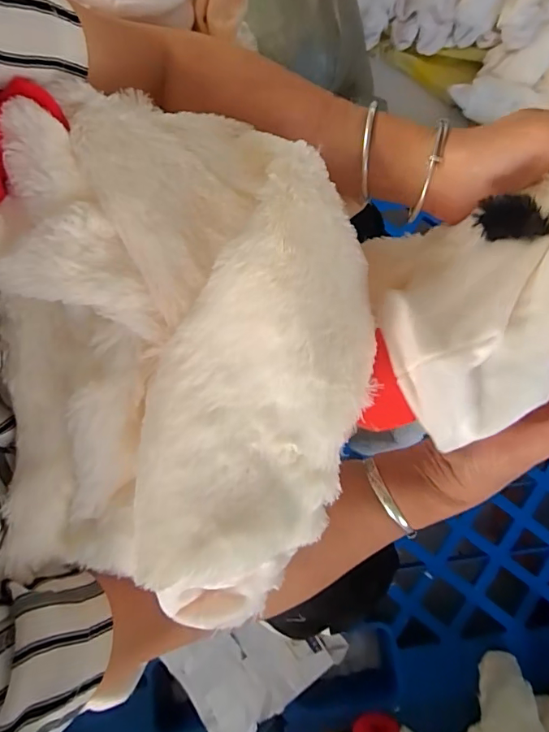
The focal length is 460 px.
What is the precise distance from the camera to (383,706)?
0.865 meters

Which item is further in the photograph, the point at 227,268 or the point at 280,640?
the point at 280,640

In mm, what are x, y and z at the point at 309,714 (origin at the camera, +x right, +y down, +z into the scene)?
(64, 596, 850)

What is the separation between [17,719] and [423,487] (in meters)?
0.255

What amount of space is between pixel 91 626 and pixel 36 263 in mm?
202

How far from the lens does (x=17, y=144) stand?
217 millimetres

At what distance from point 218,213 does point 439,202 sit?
0.509ft

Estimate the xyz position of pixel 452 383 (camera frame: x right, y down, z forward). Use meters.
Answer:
(0.094, 0.007, 0.239)

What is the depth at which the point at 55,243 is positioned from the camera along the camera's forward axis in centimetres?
21.5

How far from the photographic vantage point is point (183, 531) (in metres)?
0.218

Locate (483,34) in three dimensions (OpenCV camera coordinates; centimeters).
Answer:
(53.3, -84.9, 108.6)

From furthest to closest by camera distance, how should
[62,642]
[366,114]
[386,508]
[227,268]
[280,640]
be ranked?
[280,640], [386,508], [366,114], [62,642], [227,268]

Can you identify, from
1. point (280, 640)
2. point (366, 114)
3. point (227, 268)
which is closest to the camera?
point (227, 268)

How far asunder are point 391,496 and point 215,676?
67.2 cm

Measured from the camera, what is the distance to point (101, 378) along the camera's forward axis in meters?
0.227

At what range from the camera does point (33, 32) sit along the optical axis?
0.743ft

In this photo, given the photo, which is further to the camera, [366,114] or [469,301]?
[366,114]

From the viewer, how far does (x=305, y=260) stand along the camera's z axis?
0.225 m

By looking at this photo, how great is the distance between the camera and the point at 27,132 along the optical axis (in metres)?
0.217

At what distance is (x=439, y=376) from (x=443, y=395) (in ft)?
0.038

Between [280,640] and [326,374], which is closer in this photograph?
[326,374]

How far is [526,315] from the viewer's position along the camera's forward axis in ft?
0.755

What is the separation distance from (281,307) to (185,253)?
5.7 centimetres
